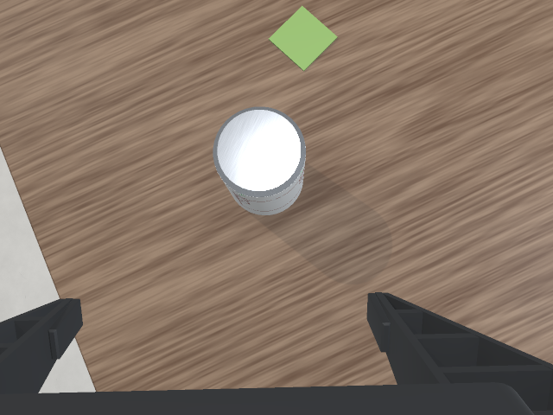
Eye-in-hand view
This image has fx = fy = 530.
[request] Which is farther away in this picture, the can at <261, 159> or the tile at <302, 38>?
[reply] The tile.
[request] Estimate depth: the spot at <502, 284>. Measure in cm.
[reply] 49.9 centimeters.
[request] Where along the depth axis is the spot at <9, 304>, counting from the camera? Measure in cm.
[reply] 143.6 centimeters.
